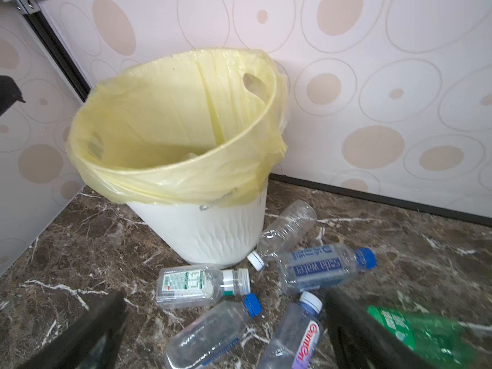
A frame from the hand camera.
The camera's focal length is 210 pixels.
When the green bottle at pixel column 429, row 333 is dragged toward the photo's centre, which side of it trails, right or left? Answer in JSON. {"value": "right"}
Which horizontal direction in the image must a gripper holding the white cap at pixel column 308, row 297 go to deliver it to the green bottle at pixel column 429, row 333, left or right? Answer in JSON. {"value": "right"}
